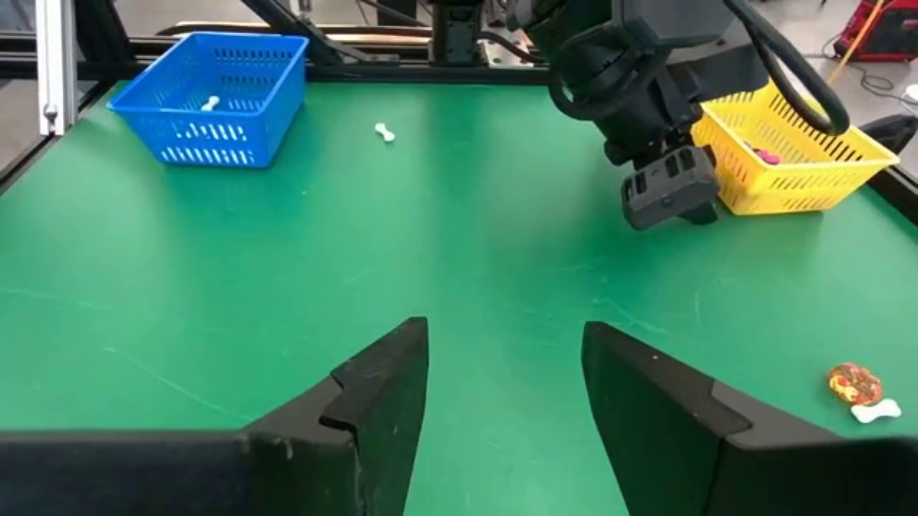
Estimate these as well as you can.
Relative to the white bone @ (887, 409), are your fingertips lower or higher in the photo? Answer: higher
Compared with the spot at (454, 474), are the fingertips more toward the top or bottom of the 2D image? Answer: top
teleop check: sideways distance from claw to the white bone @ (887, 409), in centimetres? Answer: 21.8 to the right
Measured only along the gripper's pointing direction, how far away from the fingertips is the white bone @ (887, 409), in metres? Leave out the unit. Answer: 0.110
